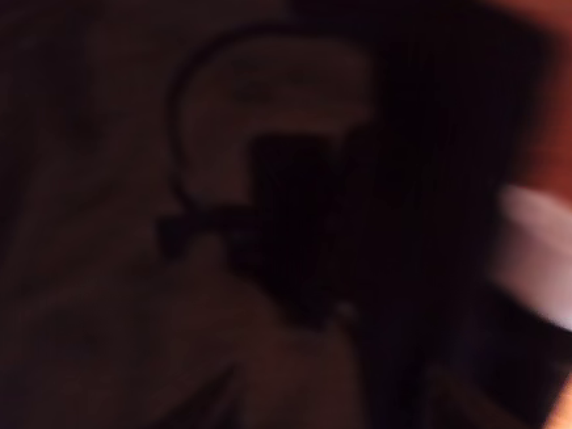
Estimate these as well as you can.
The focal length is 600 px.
Checking: how far is the spot at pixel (483, 114) from my camera right now? Answer in a sentence.
Measured from the camera, the spot at pixel (483, 114) is 21.1 cm away.
Estimate the distance from the camera to the spot at pixel (469, 74). Answer in a sentence.
The camera sees the spot at pixel (469, 74) at a depth of 21.0 cm.
How far do you reckon the spot at pixel (469, 74) is from the spot at pixel (234, 53)? Answer in a sentence.
The distance from the spot at pixel (469, 74) to the spot at pixel (234, 53) is 9.3 cm.
Estimate the distance from the camera to the spot at pixel (291, 36). Answer in a sentence.
In this image, the depth of the spot at pixel (291, 36) is roughly 23.4 cm.
The spot at pixel (234, 53) — depth? Answer in a sentence.
The range from the camera to the spot at pixel (234, 53) is 24.6 cm.
What's the length of the vector from the spot at pixel (483, 114) to the spot at pixel (415, 324)? Answer in a sentence.
The distance from the spot at pixel (483, 114) to the spot at pixel (415, 324) is 8.4 cm.
Estimate the camera's range to the spot at pixel (441, 291). Answer in a sentence.
The z-distance from the camera to the spot at pixel (441, 291) is 22.8 cm.
